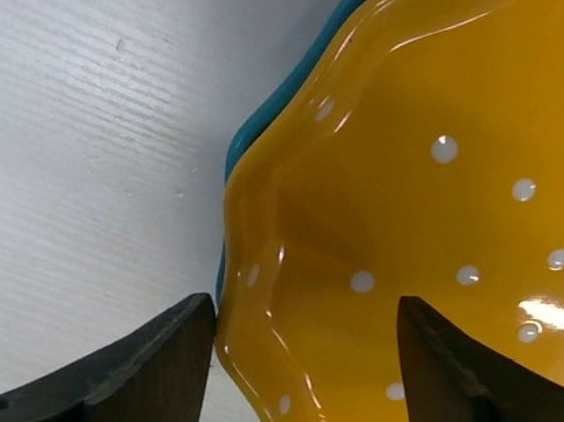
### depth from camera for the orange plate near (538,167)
Approximately 5.7 in.

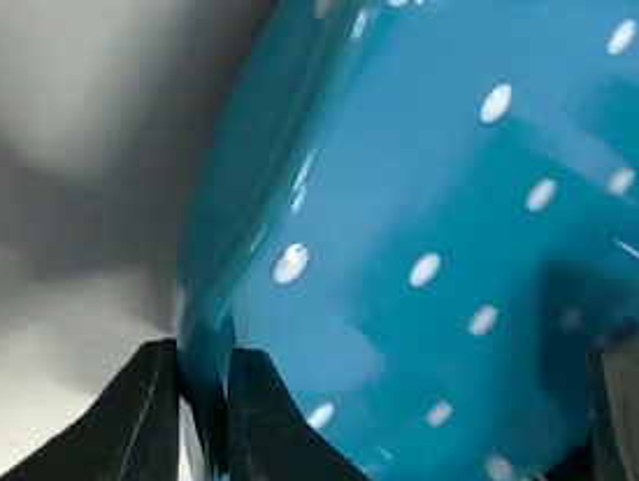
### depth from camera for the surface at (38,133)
Approximately 4.7 in.

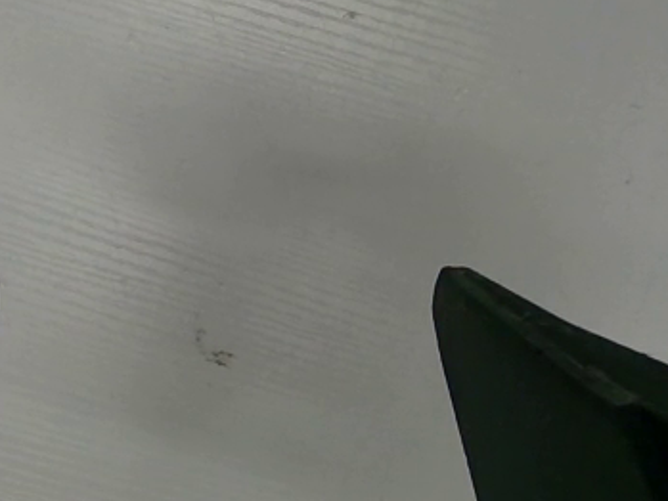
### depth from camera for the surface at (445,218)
Approximately 10.5 in.

